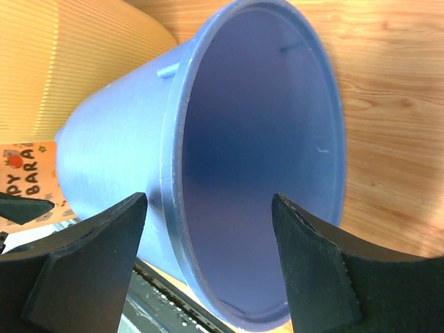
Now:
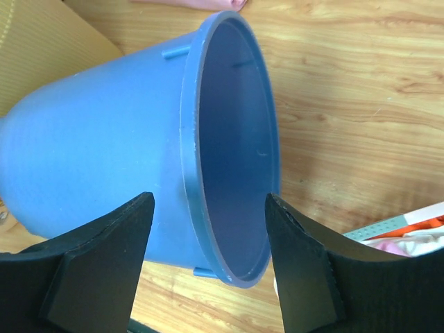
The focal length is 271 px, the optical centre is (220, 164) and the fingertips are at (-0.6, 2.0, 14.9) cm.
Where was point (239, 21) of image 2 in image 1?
[270, 3]
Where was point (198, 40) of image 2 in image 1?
[187, 57]
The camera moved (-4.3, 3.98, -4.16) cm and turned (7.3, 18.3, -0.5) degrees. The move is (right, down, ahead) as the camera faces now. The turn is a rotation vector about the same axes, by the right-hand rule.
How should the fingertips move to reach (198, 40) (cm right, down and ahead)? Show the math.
In image 1: (187, 57)
Lens distortion: small
Without the rotation = (187, 57) rotated by (-7.3, -18.3, 0.5) degrees = (97, 87)
Shift in x = 97 - 198 = -101 px
Pixels from centre = 97 - 220 = -123 px
Depth = (focal length * move right - pixels from centre * move ahead) / shift = (271 * (-4.3) - (-123) * (-4.16)) / (-101) = (-1165.3 - 511.68) / (-101) = -1676.98 / (-101) = 16.6 cm
Right of the camera = (x - centre x) * depth / focal length = (198 - 220) * 16.6 / 271 = -1.3 cm
Down from the camera = (y - centre y) * depth / focal length = (40 - 164) * 16.6 / 271 = -7.6 cm
From the fingertips = (right, down, depth) - fingertips = (-1.3, -7.6, 16.6) - (-0.6, 2.0, 14.9) = (-0.7, -9.6, 1.7) cm
Would the fingertips close on that exact spot? no
